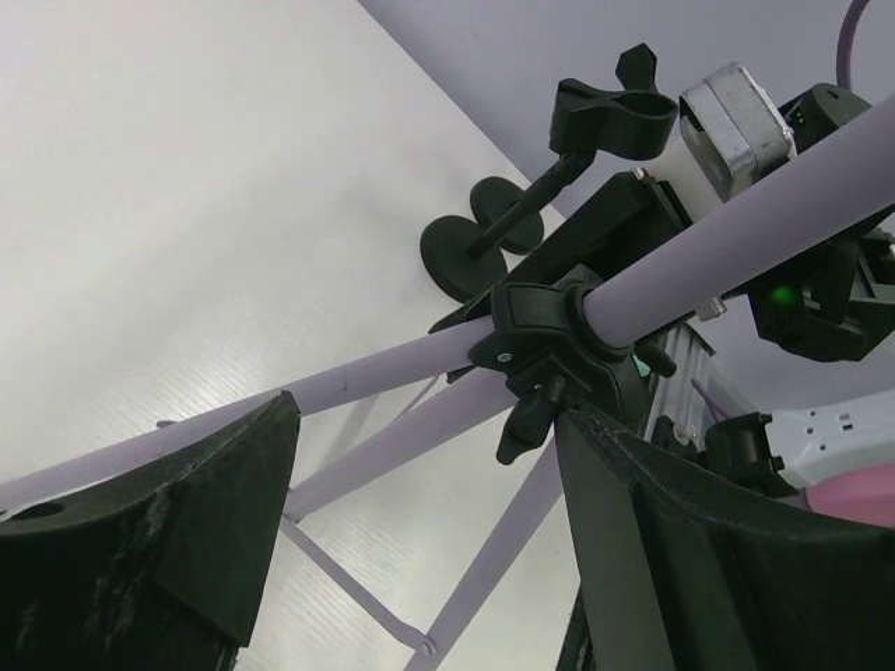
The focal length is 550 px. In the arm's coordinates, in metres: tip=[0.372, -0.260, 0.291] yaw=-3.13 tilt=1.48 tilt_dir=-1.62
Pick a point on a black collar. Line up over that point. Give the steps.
Black collar: at (554, 330)
Spot straight below the gripper: (203, 575)
Offset right in the image ≈ 0.025 m
Offset up in the image ≈ 0.021 m
Image right, in the arm's axes = (cos(yaw), sin(yaw)) = (cos(-3.13), sin(-3.13)) = (-1.000, -0.012)
Image up, in the arm's axes = (-sin(yaw), cos(yaw)) = (0.012, -1.000)
Move = offset right × image right + offset up × image up = 0.025 × (-1.000, -0.012) + 0.021 × (0.012, -1.000) = (-0.025, -0.021) m
Target = tip + move = (0.372, -0.260) + (-0.025, -0.021) = (0.347, -0.281) m
Length of the move = √((-0.025)² + (-0.021)²) = 0.033 m
Lined up before moving (within 0.02 m)? 0.033 ≥ 0.02, so no
